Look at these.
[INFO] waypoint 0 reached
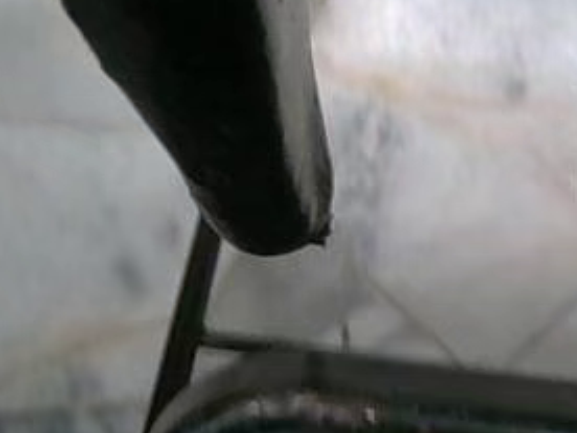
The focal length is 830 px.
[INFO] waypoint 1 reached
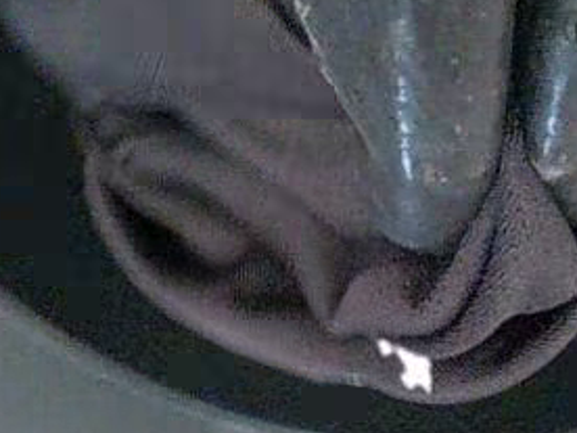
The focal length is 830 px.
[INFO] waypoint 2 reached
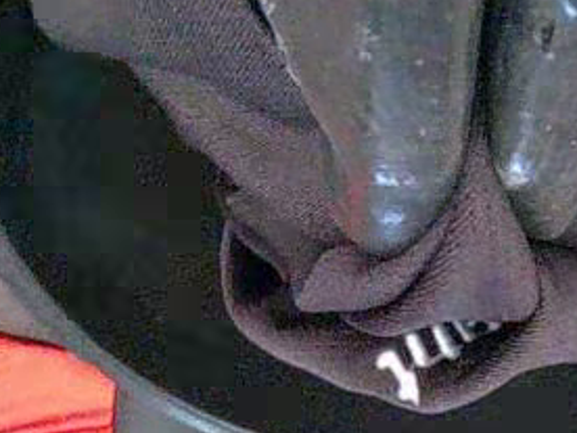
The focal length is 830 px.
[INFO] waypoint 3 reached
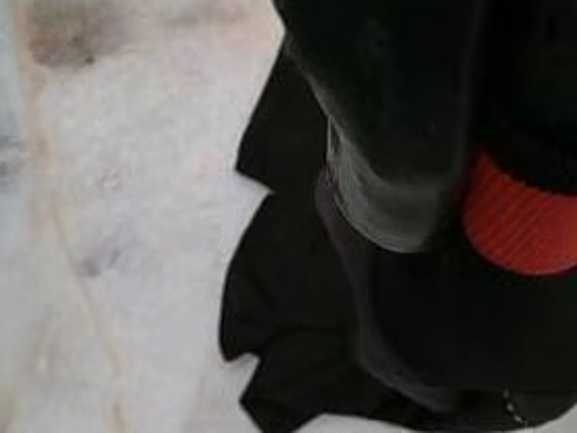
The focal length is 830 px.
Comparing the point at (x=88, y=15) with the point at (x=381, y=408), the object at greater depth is the point at (x=88, y=15).
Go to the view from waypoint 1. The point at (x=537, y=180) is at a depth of 3in.
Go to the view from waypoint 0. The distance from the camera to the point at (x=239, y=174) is 3in.
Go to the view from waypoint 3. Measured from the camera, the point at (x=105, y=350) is 26in away.
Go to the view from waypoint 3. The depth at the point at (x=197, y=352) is 25in.
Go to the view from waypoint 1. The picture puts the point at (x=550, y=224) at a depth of 3in.
